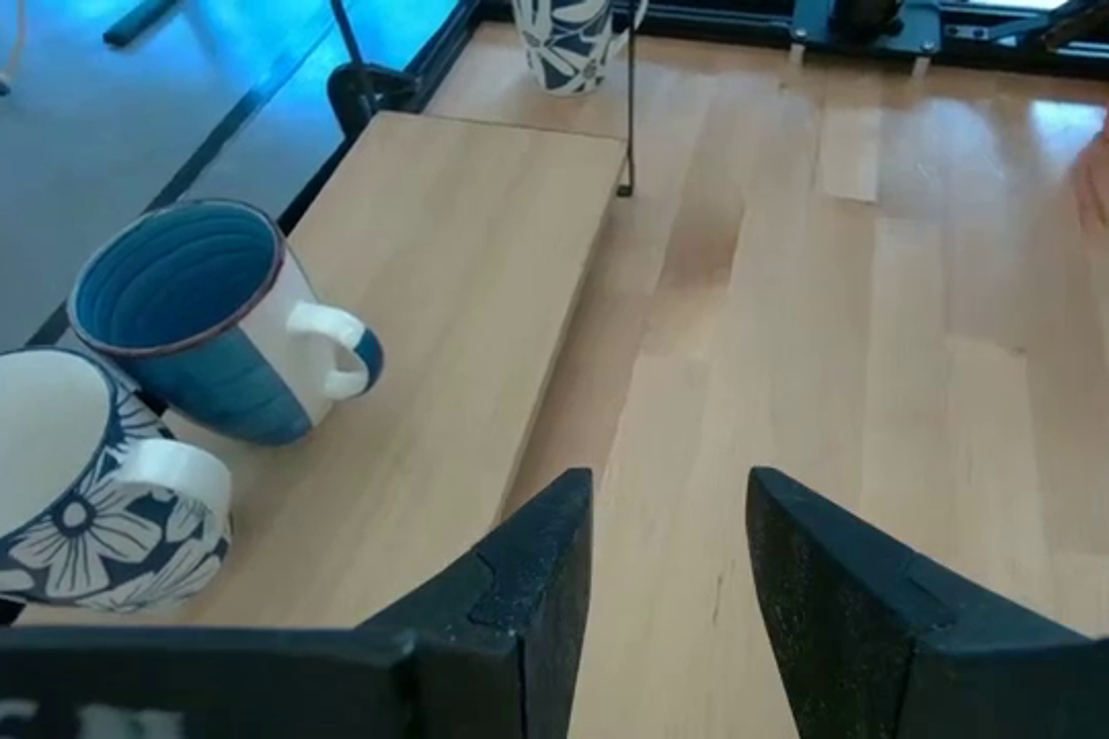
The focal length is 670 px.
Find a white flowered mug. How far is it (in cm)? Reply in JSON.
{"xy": [87, 501], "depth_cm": 22.4}
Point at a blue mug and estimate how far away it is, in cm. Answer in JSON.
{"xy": [192, 304], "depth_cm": 31.5}
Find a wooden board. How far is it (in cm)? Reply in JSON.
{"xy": [446, 232], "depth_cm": 42.7}
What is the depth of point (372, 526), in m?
0.319
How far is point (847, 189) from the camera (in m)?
0.502
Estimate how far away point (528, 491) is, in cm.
37.4
